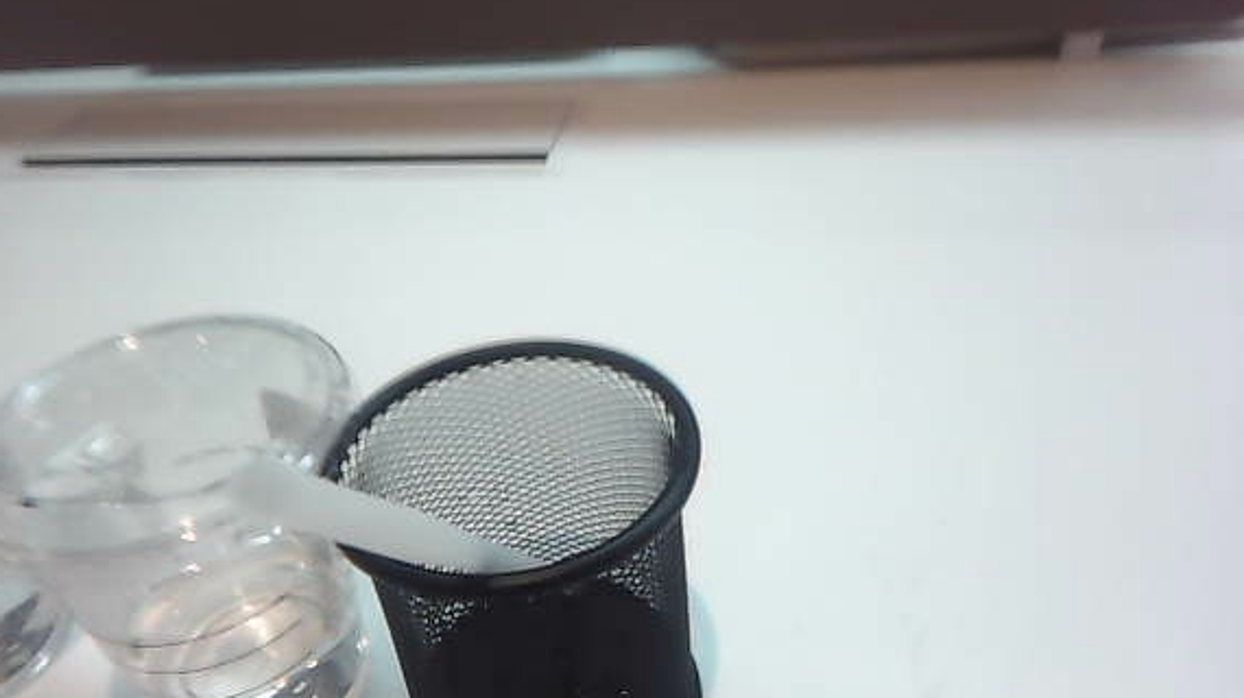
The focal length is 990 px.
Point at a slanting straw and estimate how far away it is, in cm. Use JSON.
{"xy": [374, 513], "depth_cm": 22.3}
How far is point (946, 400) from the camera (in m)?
0.390
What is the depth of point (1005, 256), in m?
0.470
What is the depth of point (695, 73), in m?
0.709
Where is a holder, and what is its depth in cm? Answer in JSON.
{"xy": [535, 607], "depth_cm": 21.4}
